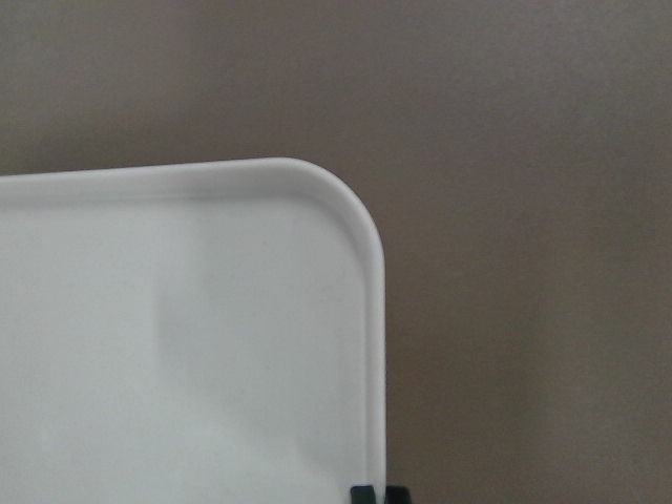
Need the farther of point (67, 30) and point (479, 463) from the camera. point (67, 30)
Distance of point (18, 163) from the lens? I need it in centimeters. 30.1 cm
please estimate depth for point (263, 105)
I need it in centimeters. 26.2 cm
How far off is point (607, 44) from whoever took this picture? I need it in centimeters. 22.2 cm
